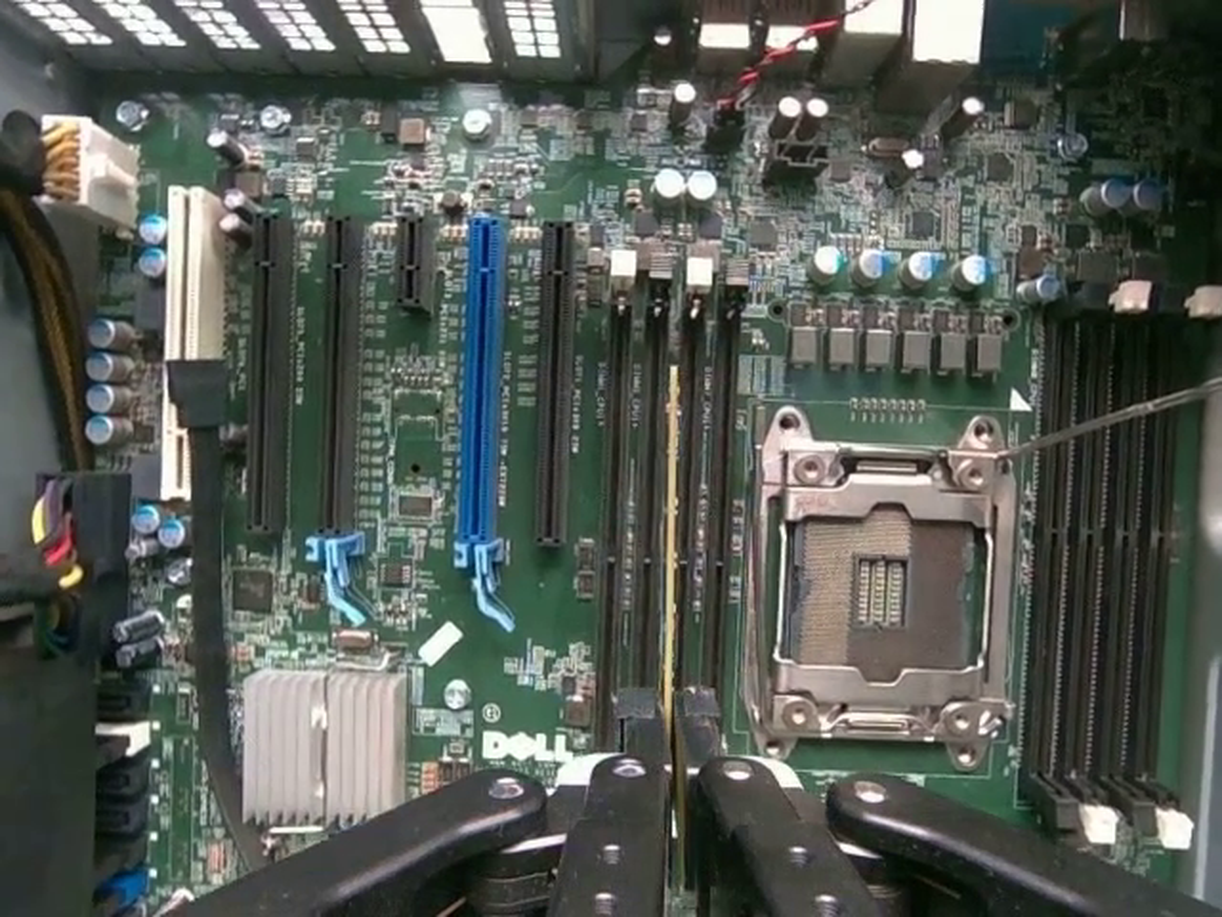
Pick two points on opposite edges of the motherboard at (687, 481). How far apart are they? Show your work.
Real span ≈ 30.5 cm
Endpoints: (137, 493), (1195, 471)
Span in the image = √((1195 - 137)² + (493 - 471)²) = 1058 px
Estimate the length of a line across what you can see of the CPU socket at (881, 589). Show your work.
Real span ≈ 8.3 cm
Endpoints: (874, 738), (889, 446)
Span in the image = √((889 - 874)² + (738 - 446)²) = 292 px
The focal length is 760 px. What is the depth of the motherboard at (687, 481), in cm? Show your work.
Distance from the camera = focal length · real span / span in the image = 760 · 30.5 / 1058 = 21.9 cm
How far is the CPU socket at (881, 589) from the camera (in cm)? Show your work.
Distance from the camera = focal length · real span / span in the image = 760 · 8.3 / 292 = 21.6 cm
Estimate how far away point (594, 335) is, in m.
0.215
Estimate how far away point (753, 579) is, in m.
0.214
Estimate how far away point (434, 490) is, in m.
0.217
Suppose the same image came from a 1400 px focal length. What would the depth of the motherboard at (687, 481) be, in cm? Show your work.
Distance from the camera = focal length · real span / span in the image = 1400 · 30.5 / 1058 = 40.4 cm
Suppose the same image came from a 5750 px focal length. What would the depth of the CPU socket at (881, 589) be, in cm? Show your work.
Distance from the camera = focal length · real span / span in the image = 5750 · 8.3 / 292 = 163.4 cm
